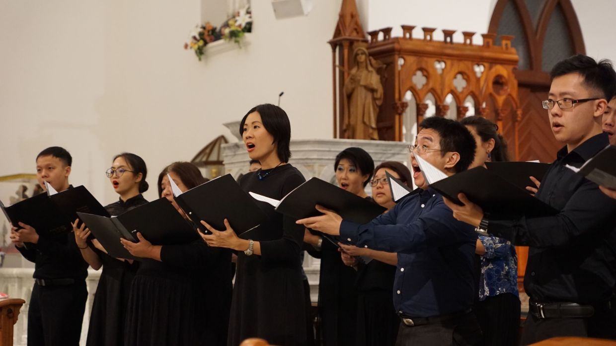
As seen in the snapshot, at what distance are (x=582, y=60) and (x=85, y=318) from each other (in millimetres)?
4816

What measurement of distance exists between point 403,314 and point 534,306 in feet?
1.56

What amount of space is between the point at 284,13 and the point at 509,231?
6867 mm

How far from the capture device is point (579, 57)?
2.72 meters

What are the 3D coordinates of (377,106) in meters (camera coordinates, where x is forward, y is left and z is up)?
(8.21, -0.70, 0.67)

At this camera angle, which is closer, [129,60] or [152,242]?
[152,242]

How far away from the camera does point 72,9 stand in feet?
37.5

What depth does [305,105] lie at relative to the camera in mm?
9328

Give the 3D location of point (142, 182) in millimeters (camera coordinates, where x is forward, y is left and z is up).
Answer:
(4652, 943, -54)

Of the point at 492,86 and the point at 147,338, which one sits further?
the point at 492,86

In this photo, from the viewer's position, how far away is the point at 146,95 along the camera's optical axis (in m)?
11.7

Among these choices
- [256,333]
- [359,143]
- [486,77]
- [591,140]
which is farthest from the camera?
[486,77]

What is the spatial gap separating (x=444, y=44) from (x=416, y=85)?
0.48 m

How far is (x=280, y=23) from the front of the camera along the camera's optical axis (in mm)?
9711

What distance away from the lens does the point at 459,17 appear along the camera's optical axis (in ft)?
29.3

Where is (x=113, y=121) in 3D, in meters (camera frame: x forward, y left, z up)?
(11.79, 2.81, 0.74)

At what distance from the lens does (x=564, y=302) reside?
2.58 meters

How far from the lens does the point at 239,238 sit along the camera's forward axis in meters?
3.28

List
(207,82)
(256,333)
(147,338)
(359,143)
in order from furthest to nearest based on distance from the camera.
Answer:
(207,82) → (359,143) → (147,338) → (256,333)

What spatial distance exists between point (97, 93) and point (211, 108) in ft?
6.33

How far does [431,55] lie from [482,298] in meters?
4.84

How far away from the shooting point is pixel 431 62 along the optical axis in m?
8.10
